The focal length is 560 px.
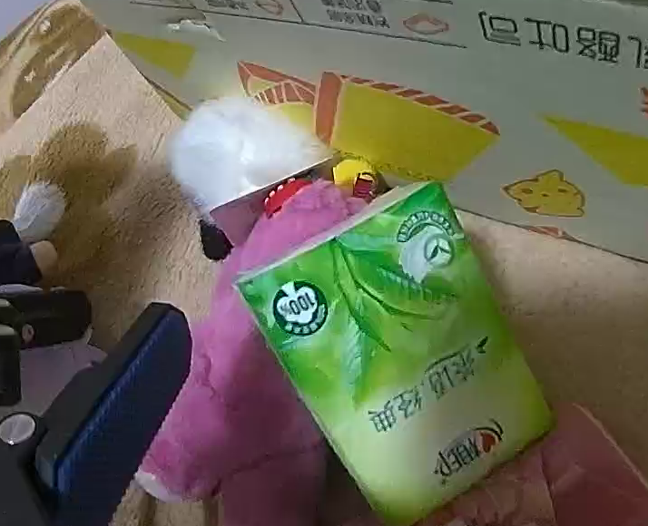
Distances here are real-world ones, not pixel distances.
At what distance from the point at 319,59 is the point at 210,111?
0.058 metres

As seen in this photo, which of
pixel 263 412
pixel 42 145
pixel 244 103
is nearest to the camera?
pixel 263 412

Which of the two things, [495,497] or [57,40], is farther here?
[57,40]

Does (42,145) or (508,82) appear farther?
(42,145)

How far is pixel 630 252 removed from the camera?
154mm

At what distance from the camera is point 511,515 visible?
0.412 feet

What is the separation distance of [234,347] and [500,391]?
0.229 ft

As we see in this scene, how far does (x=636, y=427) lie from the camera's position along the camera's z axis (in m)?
0.140

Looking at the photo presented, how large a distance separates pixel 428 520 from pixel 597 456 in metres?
0.046

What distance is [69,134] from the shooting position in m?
0.289

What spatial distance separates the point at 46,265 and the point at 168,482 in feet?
0.367

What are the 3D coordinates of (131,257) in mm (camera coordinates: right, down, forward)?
(-83, 0, 233)

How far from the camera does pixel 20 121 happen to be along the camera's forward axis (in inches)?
12.51

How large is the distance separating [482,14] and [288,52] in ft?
0.214

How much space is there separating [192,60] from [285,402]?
11.7cm

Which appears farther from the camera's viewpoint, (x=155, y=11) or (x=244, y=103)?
(x=244, y=103)

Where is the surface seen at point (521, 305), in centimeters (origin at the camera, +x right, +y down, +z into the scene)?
(6.1, 1.5, 16.8)

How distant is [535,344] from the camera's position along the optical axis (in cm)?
16.1

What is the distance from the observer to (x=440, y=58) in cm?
11.4

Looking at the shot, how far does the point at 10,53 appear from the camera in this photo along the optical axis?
400mm

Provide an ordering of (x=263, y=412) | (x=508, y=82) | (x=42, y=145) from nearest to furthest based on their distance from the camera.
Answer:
(x=508, y=82)
(x=263, y=412)
(x=42, y=145)

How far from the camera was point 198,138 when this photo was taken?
181 millimetres

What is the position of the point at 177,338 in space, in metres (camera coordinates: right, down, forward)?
(-0.029, 0.016, 0.107)
